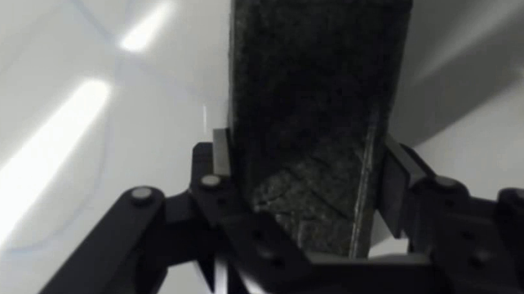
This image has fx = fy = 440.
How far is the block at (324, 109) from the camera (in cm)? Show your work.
Real span ≈ 4.9 cm
Opposite edges: (229, 98), (388, 118)
Span in the image = √((388 − 229)² + (118 − 98)²) = 160 px
Depth = focal length × real span ÷ span in the image = 440 × 4.9 ÷ 160 = 13.5 cm
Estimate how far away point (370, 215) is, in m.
0.150
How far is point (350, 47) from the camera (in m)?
0.127
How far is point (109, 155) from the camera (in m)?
0.179
